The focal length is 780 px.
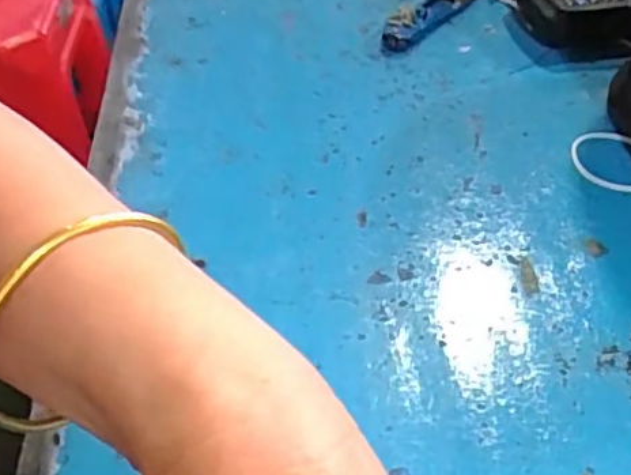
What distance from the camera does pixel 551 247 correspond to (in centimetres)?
33.4

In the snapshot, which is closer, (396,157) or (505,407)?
(505,407)

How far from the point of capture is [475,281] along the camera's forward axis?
12.66 inches

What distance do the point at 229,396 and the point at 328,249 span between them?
0.636 feet

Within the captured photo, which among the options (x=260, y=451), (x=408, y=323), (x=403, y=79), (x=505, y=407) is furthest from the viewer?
(x=403, y=79)

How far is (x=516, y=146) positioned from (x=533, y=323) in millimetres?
116

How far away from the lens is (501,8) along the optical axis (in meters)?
0.499

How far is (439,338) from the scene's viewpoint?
0.302 m

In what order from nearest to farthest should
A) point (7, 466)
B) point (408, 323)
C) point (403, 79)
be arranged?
1. point (408, 323)
2. point (403, 79)
3. point (7, 466)

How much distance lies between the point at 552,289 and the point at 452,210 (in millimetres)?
60

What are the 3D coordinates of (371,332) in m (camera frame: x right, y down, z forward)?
(0.022, 0.037, 0.300)

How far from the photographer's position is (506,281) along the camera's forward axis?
1.054 ft

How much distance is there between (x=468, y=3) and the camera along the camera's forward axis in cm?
49.5

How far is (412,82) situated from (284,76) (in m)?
0.070

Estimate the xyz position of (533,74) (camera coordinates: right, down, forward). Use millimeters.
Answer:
(125, -93, 442)

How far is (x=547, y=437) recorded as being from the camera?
0.268m

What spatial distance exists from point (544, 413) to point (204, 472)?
0.173m

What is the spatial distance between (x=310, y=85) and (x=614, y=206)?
0.167m

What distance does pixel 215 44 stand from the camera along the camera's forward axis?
45.6 centimetres

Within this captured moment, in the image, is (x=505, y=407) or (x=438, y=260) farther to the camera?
(x=438, y=260)

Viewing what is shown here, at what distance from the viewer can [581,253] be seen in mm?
334

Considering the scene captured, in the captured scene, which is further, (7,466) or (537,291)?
(7,466)

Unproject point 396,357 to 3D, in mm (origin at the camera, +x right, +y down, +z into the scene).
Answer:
(31, 46, 293)
